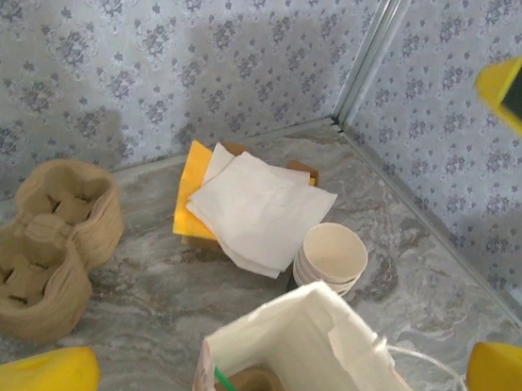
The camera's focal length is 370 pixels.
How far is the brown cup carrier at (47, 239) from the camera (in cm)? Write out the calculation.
Actual size: about 22.6 cm
Edge pixels: (0, 332), (86, 163)
Size in the image = sqrt((86 - 0)^2 + (332 - 163)^2) = 190 px
Distance = focal length * actual size / size in the image = 370 * 22.6 / 190 = 44.0 cm
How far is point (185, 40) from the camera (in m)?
0.574
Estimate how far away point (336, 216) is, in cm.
73.9
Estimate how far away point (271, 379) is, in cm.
47.9
